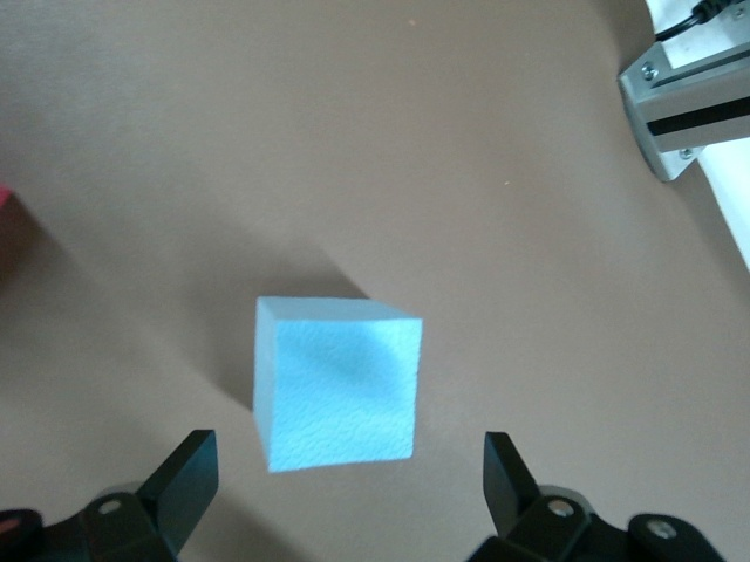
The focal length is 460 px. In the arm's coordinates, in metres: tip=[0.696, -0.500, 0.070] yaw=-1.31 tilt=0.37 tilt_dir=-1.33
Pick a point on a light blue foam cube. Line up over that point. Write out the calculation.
Light blue foam cube: pixel (338, 379)
Spot straight below the gripper: (339, 441)
Error right in the image ≈ 0.001 m
Error up in the image ≈ 0.026 m
Image right, in the arm's axes = (cos(yaw), sin(yaw)) = (cos(-1.31), sin(-1.31)) = (0.258, -0.966)
Image up, in the arm's axes = (-sin(yaw), cos(yaw)) = (0.966, 0.258)
Move = error right * image right + error up * image up = 0.001 * (0.258, -0.966) + 0.026 * (0.966, 0.258) = (0.025, 0.006) m
New position = tip + move = (0.696, -0.500) + (0.025, 0.006) = (0.721, -0.494) m
Length of the move = sqrt(0.025^2 + 0.006^2) = 0.026 m
Lined up already (within 0.02 m)? 0.026 >= 0.02, so no
